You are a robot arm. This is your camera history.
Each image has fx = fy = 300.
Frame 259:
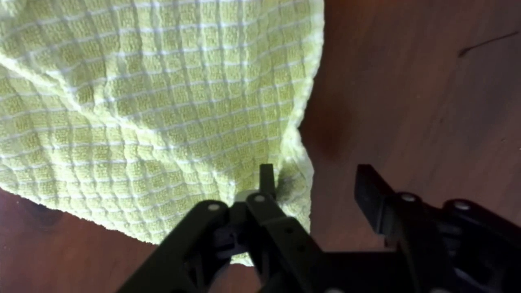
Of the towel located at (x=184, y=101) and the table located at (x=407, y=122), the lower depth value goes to the towel.
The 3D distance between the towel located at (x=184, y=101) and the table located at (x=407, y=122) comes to 13.8 cm.
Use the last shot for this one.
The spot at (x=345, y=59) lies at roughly 17.3 cm from the camera.
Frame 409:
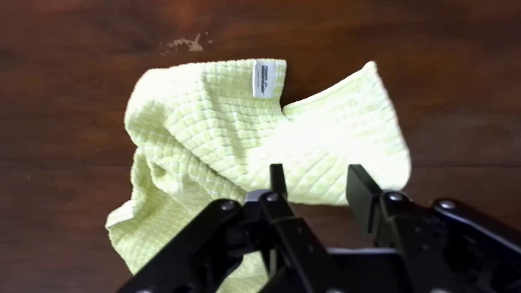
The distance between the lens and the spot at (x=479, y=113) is 31.9 cm.
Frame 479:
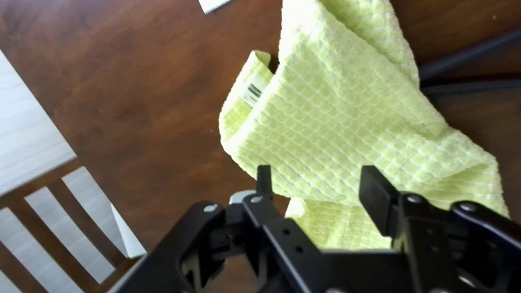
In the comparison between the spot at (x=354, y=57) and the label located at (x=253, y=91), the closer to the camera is the spot at (x=354, y=57).
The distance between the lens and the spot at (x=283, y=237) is 9.2 cm.
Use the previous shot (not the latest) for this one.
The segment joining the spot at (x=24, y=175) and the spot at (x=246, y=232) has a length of 44.4 cm.
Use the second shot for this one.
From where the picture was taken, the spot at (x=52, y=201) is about 43.2 cm away.
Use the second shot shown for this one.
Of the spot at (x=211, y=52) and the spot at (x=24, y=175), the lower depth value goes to the spot at (x=211, y=52).
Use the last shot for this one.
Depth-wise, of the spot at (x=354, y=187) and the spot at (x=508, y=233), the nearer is the spot at (x=508, y=233).
